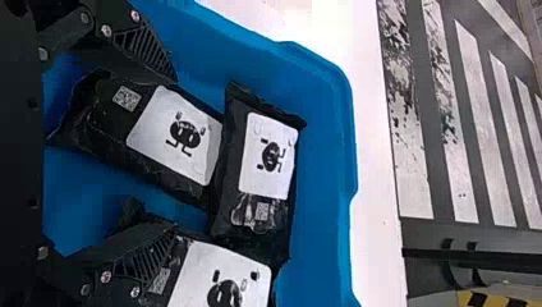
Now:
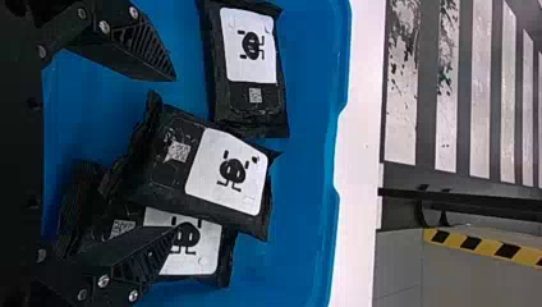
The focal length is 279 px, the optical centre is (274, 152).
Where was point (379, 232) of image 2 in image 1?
[409, 298]
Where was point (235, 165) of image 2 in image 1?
[229, 289]
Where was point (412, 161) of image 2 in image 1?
[430, 215]
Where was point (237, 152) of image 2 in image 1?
[230, 270]
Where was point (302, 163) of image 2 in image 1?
[313, 265]
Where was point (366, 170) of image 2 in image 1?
[387, 251]
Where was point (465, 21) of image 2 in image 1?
[458, 73]
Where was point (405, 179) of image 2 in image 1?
[427, 236]
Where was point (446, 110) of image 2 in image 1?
[456, 159]
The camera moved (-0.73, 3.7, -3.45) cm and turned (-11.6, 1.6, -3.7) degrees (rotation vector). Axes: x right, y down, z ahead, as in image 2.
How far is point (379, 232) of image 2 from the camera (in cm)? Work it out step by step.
Same point in image 1: (409, 298)
Lens distortion: small
Corrected for the turn = (409, 298) rotated by (11.6, -1.6, 3.7) degrees = (382, 238)
Parallax in y = 238 − 232 = 6 px, too small to triangulate
Depth ≈ 174.0 cm
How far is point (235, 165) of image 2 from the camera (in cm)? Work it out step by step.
Same point in image 1: (229, 289)
Lens distortion: small
Corrected for the turn = (229, 289) rotated by (11.6, -1.6, 3.7) degrees = (218, 222)
Parallax in y = 222 − 165 = 57 px
Pixels from centre = 222 − 152 = 70 px
Depth = (focal length × move down − pixels from centre × move ahead) / parallax = (279 × 3.7 − 70 × (-3.45)) / 57 = (1032.3 − (-241.5)) / 57 = 1273.8 / 57 = 22.3 cm
